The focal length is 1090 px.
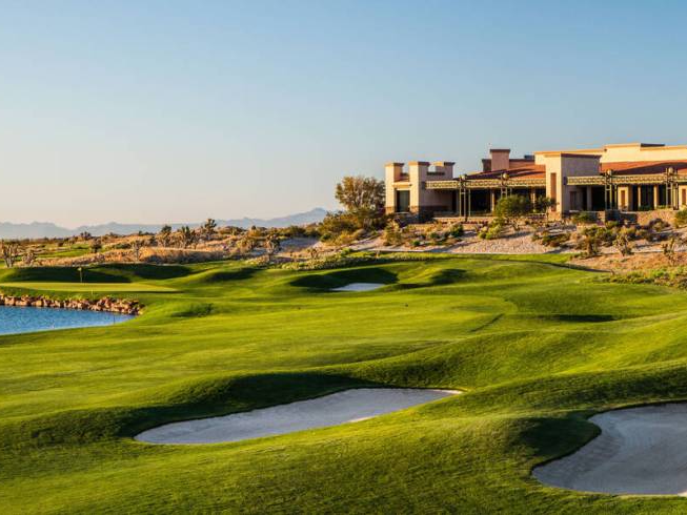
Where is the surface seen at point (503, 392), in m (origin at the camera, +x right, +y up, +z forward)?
(2.98, -2.52, 20.17)

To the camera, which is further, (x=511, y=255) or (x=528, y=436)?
(x=511, y=255)

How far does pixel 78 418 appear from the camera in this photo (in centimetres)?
1974

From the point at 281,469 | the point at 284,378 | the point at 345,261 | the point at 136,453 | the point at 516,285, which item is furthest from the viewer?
the point at 345,261

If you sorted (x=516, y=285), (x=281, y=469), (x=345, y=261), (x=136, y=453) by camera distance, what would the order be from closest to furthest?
(x=281, y=469) < (x=136, y=453) < (x=516, y=285) < (x=345, y=261)

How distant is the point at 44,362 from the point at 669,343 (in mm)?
16191

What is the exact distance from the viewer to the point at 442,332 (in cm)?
3344

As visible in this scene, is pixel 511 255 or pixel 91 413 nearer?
pixel 91 413

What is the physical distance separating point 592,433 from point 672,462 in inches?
54.3

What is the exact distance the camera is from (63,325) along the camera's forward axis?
158 feet

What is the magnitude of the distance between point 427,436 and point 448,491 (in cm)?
225

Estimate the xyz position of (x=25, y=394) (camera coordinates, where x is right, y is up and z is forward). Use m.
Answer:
(-6.85, -2.96, 23.63)

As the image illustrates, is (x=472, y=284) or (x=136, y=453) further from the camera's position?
(x=472, y=284)

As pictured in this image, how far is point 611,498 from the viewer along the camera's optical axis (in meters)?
13.4

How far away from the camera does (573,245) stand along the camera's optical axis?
75.9 m

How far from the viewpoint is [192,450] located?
1797 centimetres

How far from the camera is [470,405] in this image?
1958 cm

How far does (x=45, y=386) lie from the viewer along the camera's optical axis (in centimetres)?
2497

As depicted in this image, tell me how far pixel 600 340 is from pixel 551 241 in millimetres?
51382

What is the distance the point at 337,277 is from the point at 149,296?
11.6 meters

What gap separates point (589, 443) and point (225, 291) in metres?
43.4

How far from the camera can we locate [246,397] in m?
22.3

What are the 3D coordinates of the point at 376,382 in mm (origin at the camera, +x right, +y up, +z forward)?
(735, -2807, 24474)
